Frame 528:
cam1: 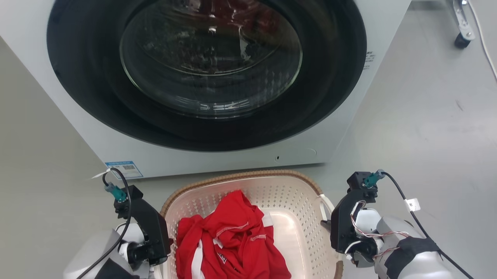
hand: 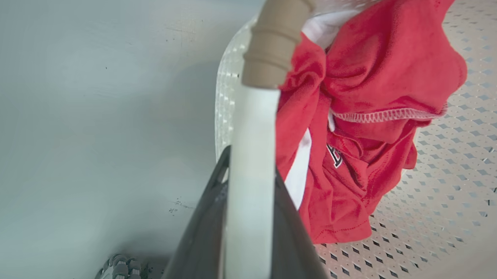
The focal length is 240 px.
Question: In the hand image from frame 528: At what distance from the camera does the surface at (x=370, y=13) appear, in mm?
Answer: Approximately 139mm.

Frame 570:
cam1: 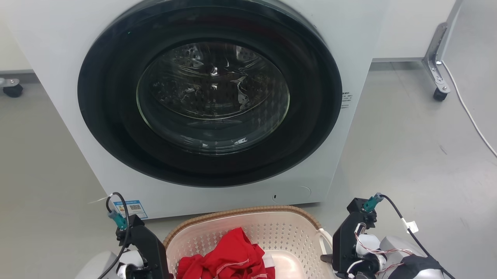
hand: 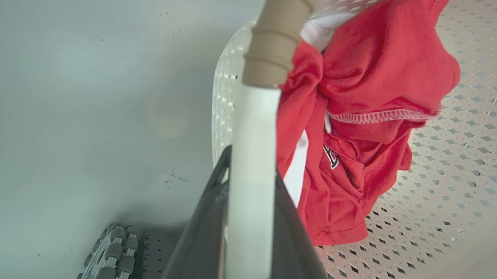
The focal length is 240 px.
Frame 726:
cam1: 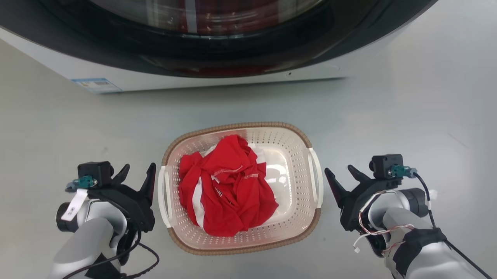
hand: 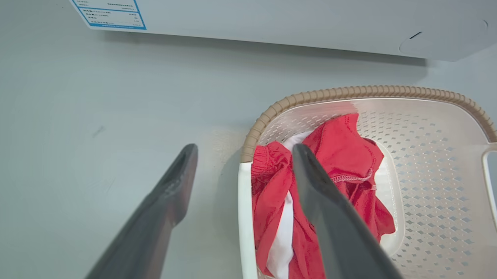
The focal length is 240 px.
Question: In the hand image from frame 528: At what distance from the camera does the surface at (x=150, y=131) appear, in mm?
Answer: 191mm.

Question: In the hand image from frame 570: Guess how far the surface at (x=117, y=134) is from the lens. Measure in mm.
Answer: Around 355mm.

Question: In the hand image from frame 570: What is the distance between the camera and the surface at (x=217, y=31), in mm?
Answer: Close to 337mm.

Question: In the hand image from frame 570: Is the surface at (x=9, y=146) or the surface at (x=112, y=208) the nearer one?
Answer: the surface at (x=9, y=146)

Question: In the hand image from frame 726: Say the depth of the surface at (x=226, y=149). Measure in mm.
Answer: Maybe 330mm.

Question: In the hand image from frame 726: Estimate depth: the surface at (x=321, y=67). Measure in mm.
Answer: About 383mm from the camera.

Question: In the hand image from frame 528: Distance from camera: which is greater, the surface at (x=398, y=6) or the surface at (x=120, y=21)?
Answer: Looks like the surface at (x=120, y=21).

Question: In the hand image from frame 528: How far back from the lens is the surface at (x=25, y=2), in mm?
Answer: 142mm from the camera.

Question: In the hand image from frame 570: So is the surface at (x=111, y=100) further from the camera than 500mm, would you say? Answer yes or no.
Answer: No

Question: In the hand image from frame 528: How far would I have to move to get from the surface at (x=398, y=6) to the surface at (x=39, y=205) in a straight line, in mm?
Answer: That's roughly 273mm.

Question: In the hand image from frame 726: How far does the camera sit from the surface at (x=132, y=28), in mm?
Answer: Roughly 289mm from the viewpoint.

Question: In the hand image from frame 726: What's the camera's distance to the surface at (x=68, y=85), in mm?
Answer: 303mm, roughly.

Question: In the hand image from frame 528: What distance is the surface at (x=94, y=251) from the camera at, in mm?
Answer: I'd say 198mm.

